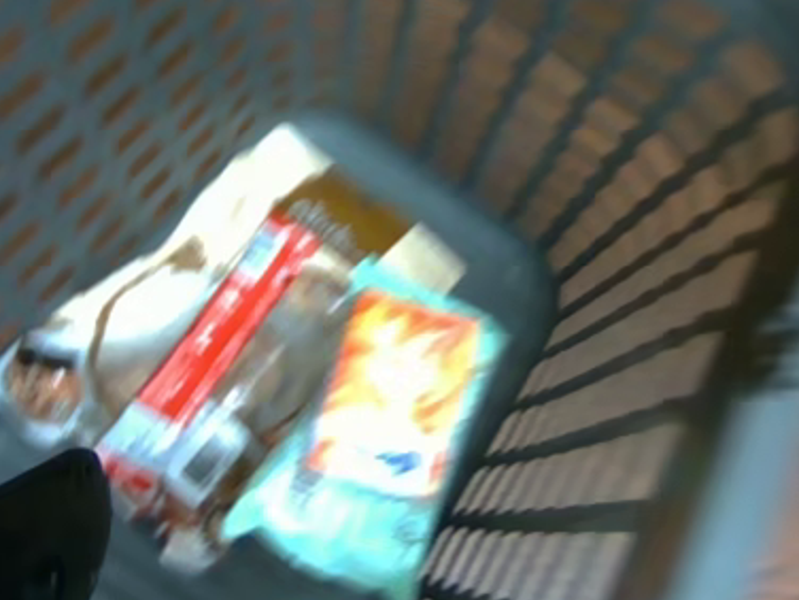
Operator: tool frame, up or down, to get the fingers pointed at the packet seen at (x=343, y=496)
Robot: down
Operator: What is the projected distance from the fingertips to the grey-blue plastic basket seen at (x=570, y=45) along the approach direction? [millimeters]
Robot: 272 mm
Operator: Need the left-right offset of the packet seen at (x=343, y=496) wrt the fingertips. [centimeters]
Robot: 4.7 cm to the left
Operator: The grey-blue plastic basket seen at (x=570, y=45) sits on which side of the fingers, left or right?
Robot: right
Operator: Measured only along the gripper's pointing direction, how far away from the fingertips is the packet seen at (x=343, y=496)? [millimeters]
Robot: 134 mm
